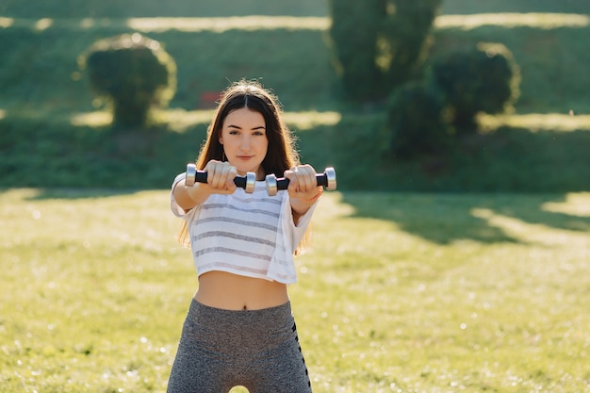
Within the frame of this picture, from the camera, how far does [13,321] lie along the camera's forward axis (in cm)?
714

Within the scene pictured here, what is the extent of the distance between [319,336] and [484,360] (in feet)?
4.72

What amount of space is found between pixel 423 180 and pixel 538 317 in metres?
14.3

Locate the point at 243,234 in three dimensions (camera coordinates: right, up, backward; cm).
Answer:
(-22, -16, -348)

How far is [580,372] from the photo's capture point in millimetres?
5902

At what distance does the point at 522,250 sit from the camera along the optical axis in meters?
11.9

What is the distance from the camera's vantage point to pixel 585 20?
35.2 metres

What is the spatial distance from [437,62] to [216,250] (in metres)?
19.8

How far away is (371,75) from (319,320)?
20.9m

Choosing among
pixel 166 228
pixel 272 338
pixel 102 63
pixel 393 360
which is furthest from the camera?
pixel 102 63

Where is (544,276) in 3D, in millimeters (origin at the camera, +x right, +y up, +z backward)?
(3147, -1011, -10078)

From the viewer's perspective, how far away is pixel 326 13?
42.2m

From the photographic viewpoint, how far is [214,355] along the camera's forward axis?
11.0 feet

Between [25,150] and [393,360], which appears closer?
[393,360]

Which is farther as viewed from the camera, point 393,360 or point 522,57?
point 522,57

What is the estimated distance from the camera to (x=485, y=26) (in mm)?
33625

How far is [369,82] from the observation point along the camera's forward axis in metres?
27.7

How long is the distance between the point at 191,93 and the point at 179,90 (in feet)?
1.79

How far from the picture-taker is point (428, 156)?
888 inches

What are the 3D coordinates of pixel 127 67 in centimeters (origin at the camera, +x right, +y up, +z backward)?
(-482, 372, -2300)

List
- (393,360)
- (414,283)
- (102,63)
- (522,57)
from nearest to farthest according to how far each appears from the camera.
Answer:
(393,360) → (414,283) → (102,63) → (522,57)

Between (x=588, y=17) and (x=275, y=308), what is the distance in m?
37.0

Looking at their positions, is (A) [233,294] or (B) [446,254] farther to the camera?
(B) [446,254]
